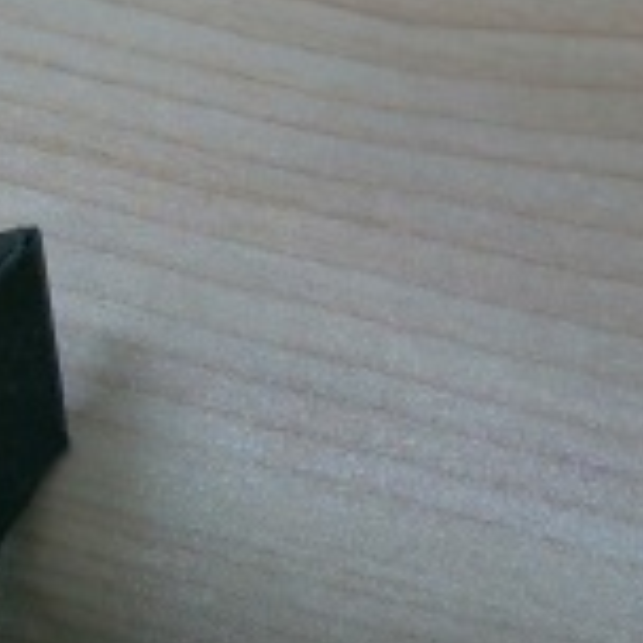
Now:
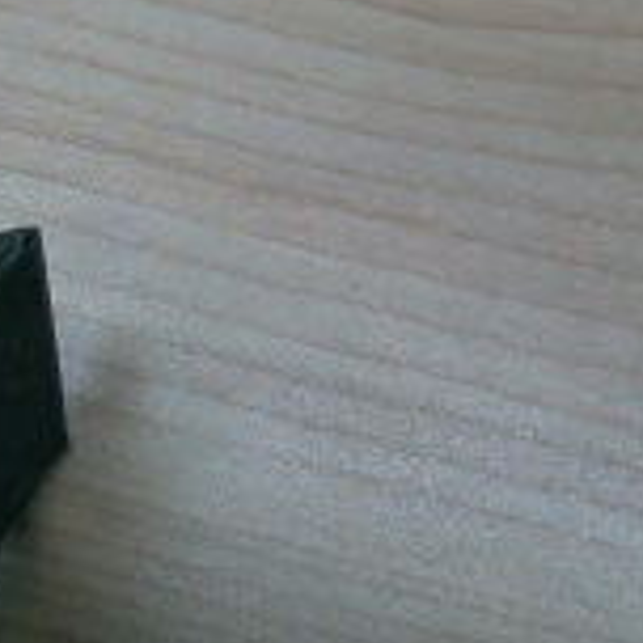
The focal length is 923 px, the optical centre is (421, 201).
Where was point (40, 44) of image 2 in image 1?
[0, 46]
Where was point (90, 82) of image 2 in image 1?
[50, 84]
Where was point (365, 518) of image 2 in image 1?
[319, 517]
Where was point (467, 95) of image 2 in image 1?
[426, 94]
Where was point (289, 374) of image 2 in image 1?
[245, 374]
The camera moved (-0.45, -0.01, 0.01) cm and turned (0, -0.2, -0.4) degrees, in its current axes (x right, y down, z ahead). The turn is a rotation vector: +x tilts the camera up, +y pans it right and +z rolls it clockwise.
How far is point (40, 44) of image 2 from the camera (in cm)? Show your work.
Same point in image 1: (0, 46)
Lens distortion: small
Corrected for the turn = (0, 46) rotated by (0, 0.2, 0.4) degrees = (5, 43)
Parallax in x = 5 - 40 = -35 px
Pixels from centre = 5 - 421 = -416 px
Depth = (focal length × move right - pixels from centre × move ahead) / parallax = (923 × (-0.45) - (-416) × 0.01) / (-35) = (-415.35 - (-4.16)) / (-35) = -411.19 / (-35) = 11.7 cm
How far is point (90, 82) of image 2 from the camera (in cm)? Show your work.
Same point in image 1: (50, 84)
Lens distortion: small
Corrected for the turn = (50, 84) rotated by (0, 0.2, 0.4) degrees = (55, 82)
Parallax in x = 55 - 90 = -35 px
Pixels from centre = 55 - 421 = -366 px
Depth = (focal length × move right - pixels from centre × move ahead) / parallax = (923 × (-0.45) - (-366) × 0.01) / (-35) = (-415.35 - (-3.66)) / (-35) = -411.69 / (-35) = 11.8 cm
